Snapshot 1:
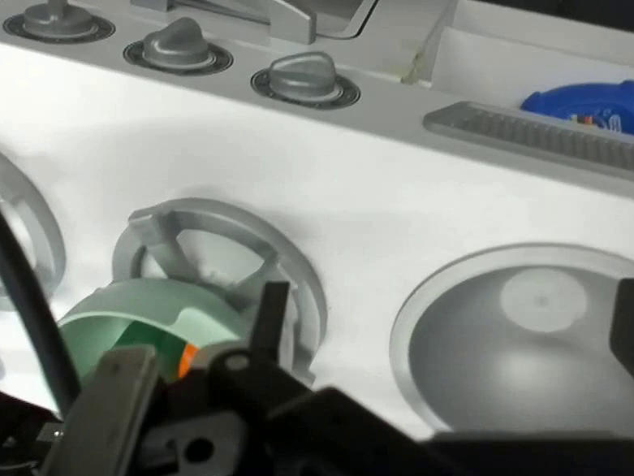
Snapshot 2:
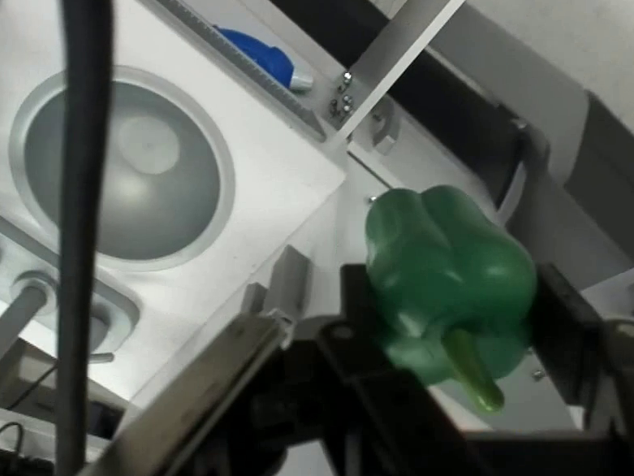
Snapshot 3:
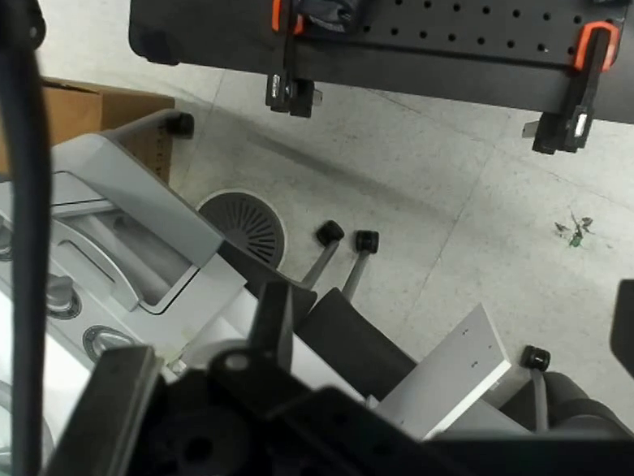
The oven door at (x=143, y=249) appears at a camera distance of 0.75m.
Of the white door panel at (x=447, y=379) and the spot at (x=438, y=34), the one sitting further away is the white door panel at (x=447, y=379).
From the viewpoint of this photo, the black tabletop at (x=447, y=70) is 0.54m away.
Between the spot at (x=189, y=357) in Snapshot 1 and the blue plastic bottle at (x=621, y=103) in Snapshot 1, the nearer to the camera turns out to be the spot at (x=189, y=357) in Snapshot 1.
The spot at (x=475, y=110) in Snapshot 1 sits 0.30m from the camera.
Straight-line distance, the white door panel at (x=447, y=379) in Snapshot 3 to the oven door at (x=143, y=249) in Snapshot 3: 0.40m.
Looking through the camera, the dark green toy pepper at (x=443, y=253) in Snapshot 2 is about 0.15m away.
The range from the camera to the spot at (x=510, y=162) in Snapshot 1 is 0.26m.
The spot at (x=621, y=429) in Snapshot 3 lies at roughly 1.06m from the camera.
